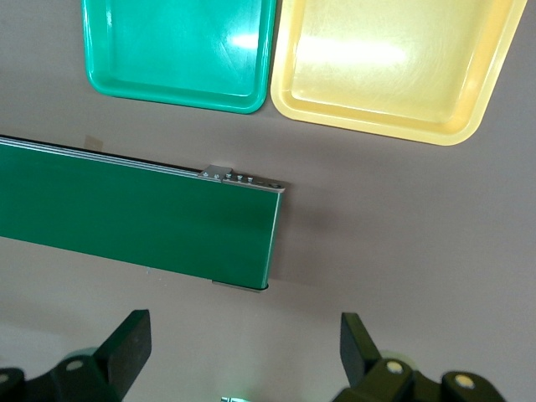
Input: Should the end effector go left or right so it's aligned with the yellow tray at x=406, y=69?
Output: right
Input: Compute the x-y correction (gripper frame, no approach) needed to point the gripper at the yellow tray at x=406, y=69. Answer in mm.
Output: 188 right, 200 up
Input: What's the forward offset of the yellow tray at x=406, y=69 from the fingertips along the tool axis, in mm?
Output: 270
